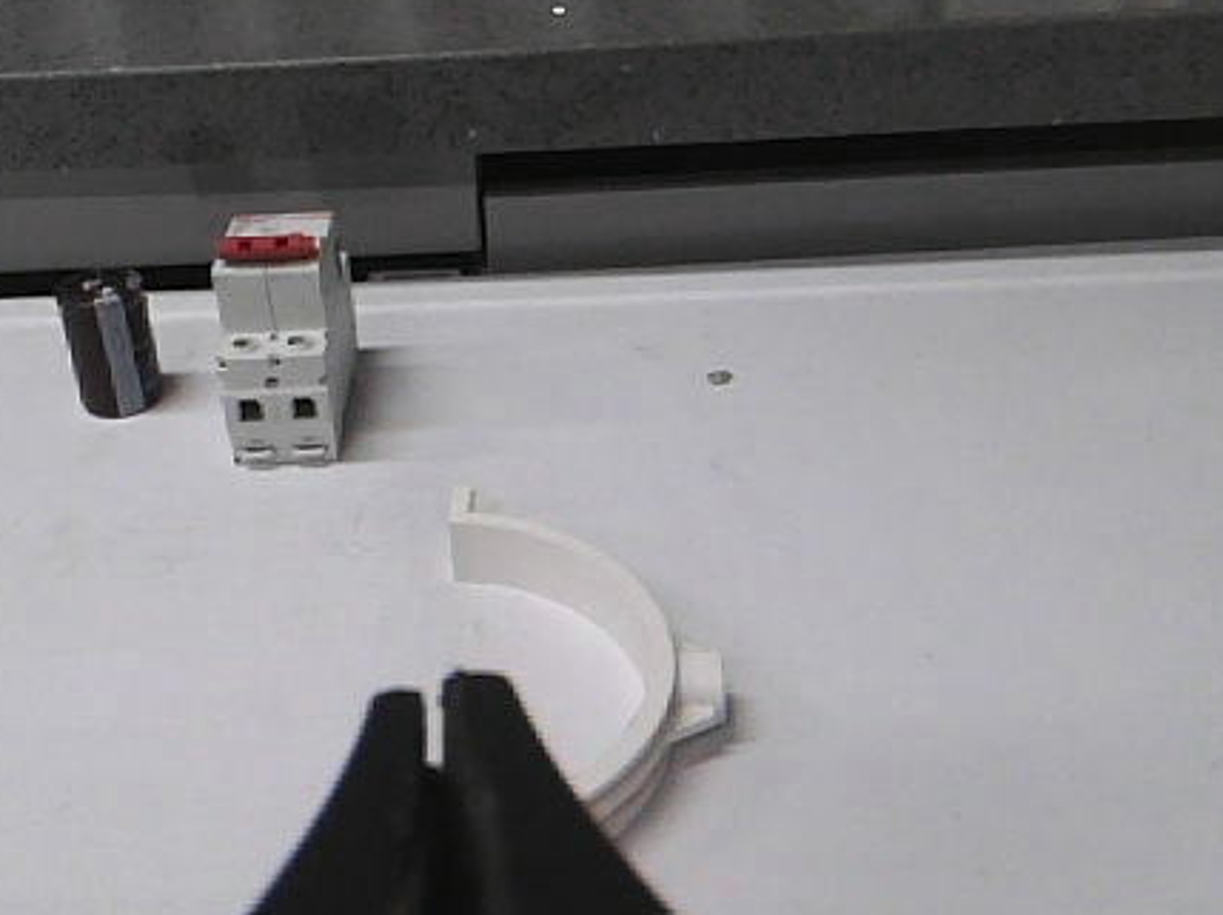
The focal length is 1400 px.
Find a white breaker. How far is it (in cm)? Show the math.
Pixel: (280, 269)
Opposite edges: (278, 214), (293, 461)
Size in pixels = √((293 - 278)² + (461 - 214)²) = 247 px
Actual size ≈ 8.3 cm
Depth = focal length × actual size / size in pixels = 1400 × 8.3 / 247 = 47.0 cm
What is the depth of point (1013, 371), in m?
0.485
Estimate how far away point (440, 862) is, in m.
0.091
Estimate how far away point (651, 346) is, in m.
0.520
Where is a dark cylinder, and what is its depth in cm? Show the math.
Pixel: (104, 306)
Opposite edges: (95, 270), (127, 415)
Size in pixels = √((127 - 95)² + (415 - 270)²) = 148 px
Actual size ≈ 5.2 cm
Depth = focal length × actual size / size in pixels = 1400 × 5.2 / 148 = 49.2 cm
